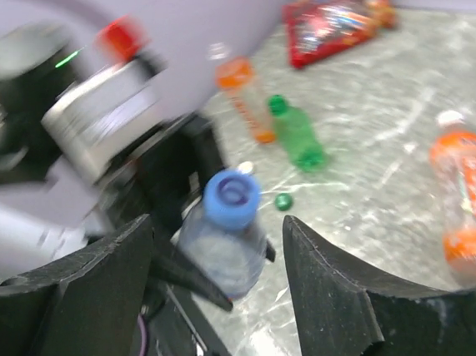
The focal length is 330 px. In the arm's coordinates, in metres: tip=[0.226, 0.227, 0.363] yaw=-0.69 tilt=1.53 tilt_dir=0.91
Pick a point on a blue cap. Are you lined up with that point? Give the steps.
Blue cap: pixel (232, 197)
Spot straight below the gripper: (376, 350)
Gap right in the image ≈ -0.004 m
Gap up in the image ≈ 0.028 m
Image right, in the arm's axes = (cos(yaw), sin(yaw)) = (cos(-0.69), sin(-0.69)) = (0.771, -0.637)
Image up, in the arm's axes = (-sin(yaw), cos(yaw)) = (0.637, 0.771)
Move = gap right × image right + gap up × image up = -0.004 × (0.771, -0.637) + 0.028 × (0.637, 0.771) = (0.015, 0.024) m
New position = tip + move = (0.226, 0.227) + (0.015, 0.024) = (0.241, 0.251) m
Distance to move = √(0.015² + 0.024²) = 0.028 m
Lined up (within 0.02 m)? 0.028 ≥ 0.02, so no
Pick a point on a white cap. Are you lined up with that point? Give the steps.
White cap: pixel (450, 117)
Spot straight below the gripper: (376, 350)
Gap right in the image ≈ 0.176 m
Gap up in the image ≈ 0.270 m
Image right, in the arm's axes = (cos(yaw), sin(yaw)) = (cos(-0.69), sin(-0.69)) = (0.771, -0.637)
Image up, in the arm's axes = (-sin(yaw), cos(yaw)) = (0.637, 0.771)
Move = gap right × image right + gap up × image up = 0.176 × (0.771, -0.637) + 0.270 × (0.637, 0.771) = (0.308, 0.096) m
New position = tip + move = (0.226, 0.227) + (0.308, 0.096) = (0.534, 0.323) m
Distance to move = √(0.308² + 0.096²) = 0.323 m
Lined up (within 0.02 m)? 0.323 ≥ 0.02, so no
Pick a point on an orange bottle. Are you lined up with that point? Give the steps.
Orange bottle: pixel (459, 153)
Spot straight below the gripper: (376, 350)
Gap right in the image ≈ 0.161 m
Gap up in the image ≈ 0.198 m
Image right, in the arm's axes = (cos(yaw), sin(yaw)) = (cos(-0.69), sin(-0.69)) = (0.771, -0.637)
Image up, in the arm's axes = (-sin(yaw), cos(yaw)) = (0.637, 0.771)
Move = gap right × image right + gap up × image up = 0.161 × (0.771, -0.637) + 0.198 × (0.637, 0.771) = (0.250, 0.050) m
New position = tip + move = (0.226, 0.227) + (0.250, 0.050) = (0.476, 0.277) m
Distance to move = √(0.250² + 0.050²) = 0.255 m
Lined up (within 0.02 m)? 0.255 ≥ 0.02, so no
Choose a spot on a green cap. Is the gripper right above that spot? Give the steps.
Green cap: pixel (278, 105)
Spot straight below the gripper: (376, 350)
Gap right in the image ≈ -0.030 m
Gap up in the image ≈ 0.306 m
Image right, in the arm's axes = (cos(yaw), sin(yaw)) = (cos(-0.69), sin(-0.69)) = (0.771, -0.637)
Image up, in the arm's axes = (-sin(yaw), cos(yaw)) = (0.637, 0.771)
Move = gap right × image right + gap up × image up = -0.030 × (0.771, -0.637) + 0.306 × (0.637, 0.771) = (0.172, 0.255) m
New position = tip + move = (0.226, 0.227) + (0.172, 0.255) = (0.398, 0.482) m
Distance to move = √(0.172² + 0.255²) = 0.308 m
Lined up (within 0.02 m)? 0.308 ≥ 0.02, so no
